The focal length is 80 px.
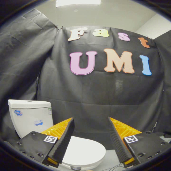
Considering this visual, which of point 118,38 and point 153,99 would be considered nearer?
point 153,99

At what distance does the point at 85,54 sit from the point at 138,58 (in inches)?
24.76

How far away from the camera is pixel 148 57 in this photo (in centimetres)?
70.7

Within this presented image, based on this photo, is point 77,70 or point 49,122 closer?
point 49,122

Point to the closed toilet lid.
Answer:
(84,152)

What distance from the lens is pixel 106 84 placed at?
709 millimetres

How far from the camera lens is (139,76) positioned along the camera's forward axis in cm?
68.5

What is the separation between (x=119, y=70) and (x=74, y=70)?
442 mm

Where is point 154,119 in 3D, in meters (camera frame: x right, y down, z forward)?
(0.830, 0.472, 0.576)

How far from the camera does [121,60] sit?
71.7cm

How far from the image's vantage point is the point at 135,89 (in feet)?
2.202

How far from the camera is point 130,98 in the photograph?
668 millimetres

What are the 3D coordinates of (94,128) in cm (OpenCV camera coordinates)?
(7.9, 47.4, 64.6)

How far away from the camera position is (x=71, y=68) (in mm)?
788

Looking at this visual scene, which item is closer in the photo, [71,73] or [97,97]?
[97,97]

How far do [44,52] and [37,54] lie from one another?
0.334ft

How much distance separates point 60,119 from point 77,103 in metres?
0.272

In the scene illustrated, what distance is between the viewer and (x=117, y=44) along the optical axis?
0.755 meters

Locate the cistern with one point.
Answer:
(30, 116)
